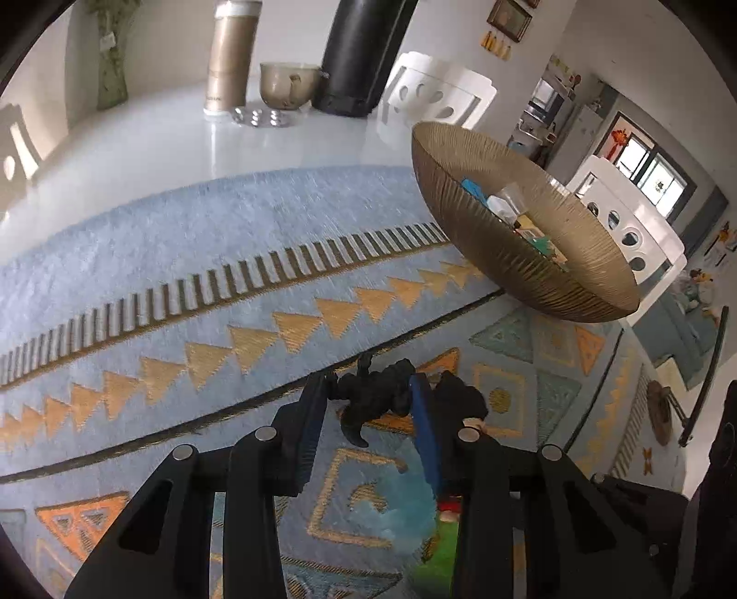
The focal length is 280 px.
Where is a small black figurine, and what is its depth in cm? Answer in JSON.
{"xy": [373, 396], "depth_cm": 12.0}
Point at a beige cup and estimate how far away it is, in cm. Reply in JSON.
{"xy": [288, 85], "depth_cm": 31.9}
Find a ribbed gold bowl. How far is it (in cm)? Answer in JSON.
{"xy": [530, 272], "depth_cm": 14.2}
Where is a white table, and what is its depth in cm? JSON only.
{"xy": [161, 138], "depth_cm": 24.2}
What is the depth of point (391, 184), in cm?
27.3
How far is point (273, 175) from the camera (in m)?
0.228
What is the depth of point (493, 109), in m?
1.046
